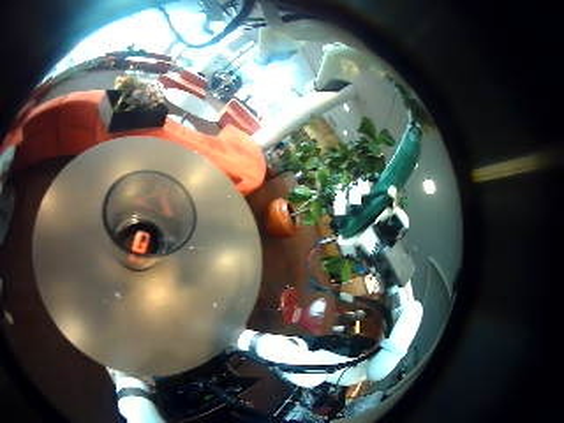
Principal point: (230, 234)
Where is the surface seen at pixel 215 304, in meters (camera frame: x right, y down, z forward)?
(-0.045, 0.241, 0.426)

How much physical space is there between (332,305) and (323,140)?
641.3 centimetres

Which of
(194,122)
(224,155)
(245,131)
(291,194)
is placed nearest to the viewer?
(224,155)

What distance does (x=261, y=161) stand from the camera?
2221 millimetres

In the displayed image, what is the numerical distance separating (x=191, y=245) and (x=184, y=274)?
98mm

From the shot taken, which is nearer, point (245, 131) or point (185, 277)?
point (185, 277)

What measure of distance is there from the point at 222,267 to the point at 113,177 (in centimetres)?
50.2

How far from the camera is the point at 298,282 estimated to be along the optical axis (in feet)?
8.170

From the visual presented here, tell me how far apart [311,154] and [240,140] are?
4.107 feet

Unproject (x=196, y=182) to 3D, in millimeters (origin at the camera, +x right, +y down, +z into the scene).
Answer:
(-141, -230, 545)

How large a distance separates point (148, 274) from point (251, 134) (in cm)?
368.5

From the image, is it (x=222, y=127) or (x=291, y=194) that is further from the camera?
(x=222, y=127)

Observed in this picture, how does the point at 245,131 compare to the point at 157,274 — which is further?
the point at 245,131

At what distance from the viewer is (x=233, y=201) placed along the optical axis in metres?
0.666

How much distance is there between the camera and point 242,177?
1.078m

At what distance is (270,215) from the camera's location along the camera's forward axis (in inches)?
76.56

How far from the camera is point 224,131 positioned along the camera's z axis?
2.066m

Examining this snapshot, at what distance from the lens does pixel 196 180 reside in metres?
0.546

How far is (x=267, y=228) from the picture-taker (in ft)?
6.787

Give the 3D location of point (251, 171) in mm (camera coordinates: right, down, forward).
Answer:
(319, -906, 1767)

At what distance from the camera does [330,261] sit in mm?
1707

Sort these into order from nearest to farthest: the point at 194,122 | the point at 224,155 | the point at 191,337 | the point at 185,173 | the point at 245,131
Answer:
the point at 191,337 → the point at 185,173 → the point at 224,155 → the point at 194,122 → the point at 245,131

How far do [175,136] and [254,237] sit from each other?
32.41 inches
